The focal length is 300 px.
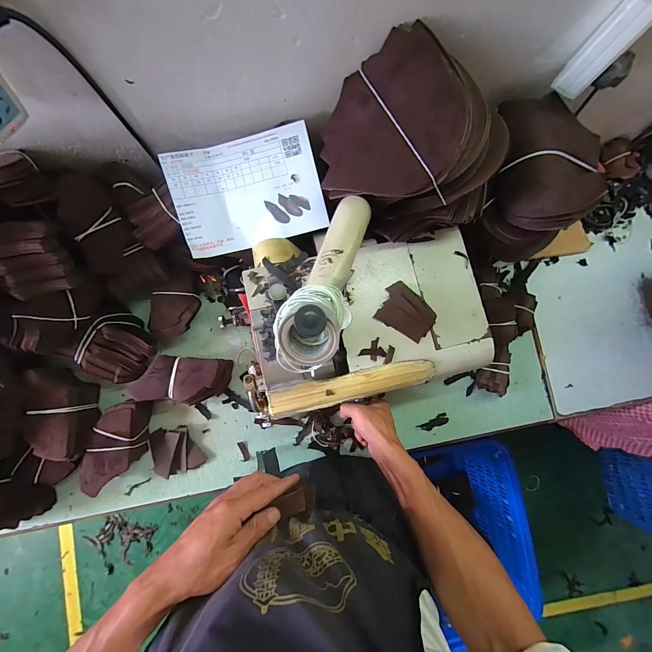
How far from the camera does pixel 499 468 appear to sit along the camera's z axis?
3.541ft

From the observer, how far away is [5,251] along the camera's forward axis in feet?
1.23

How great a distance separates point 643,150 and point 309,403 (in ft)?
2.94

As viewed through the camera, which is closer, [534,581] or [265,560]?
[265,560]

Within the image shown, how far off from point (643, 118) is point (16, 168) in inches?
40.43

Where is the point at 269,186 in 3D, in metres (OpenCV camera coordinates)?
(-0.082, -0.205, 0.439)

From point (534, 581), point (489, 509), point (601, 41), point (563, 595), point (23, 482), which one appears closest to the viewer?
point (601, 41)

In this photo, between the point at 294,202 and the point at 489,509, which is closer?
the point at 294,202

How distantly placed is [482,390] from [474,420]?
0.06 metres

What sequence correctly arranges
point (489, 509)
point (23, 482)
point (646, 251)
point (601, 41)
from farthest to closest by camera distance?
point (489, 509)
point (646, 251)
point (23, 482)
point (601, 41)

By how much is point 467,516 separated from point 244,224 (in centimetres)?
145.5

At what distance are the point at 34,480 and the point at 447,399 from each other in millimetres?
701

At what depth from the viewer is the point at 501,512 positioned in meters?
1.11

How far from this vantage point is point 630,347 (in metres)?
0.62

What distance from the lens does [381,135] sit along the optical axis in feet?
1.17

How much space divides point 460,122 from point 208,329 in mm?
488

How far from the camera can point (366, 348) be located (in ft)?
1.41

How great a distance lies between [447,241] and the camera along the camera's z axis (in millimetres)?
459

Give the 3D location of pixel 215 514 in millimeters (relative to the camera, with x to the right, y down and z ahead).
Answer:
(-112, 191, 302)

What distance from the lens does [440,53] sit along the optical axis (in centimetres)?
32.0

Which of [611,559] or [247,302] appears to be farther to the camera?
[611,559]

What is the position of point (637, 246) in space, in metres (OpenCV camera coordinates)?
(0.674, -0.173, 0.647)

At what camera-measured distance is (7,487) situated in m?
0.45
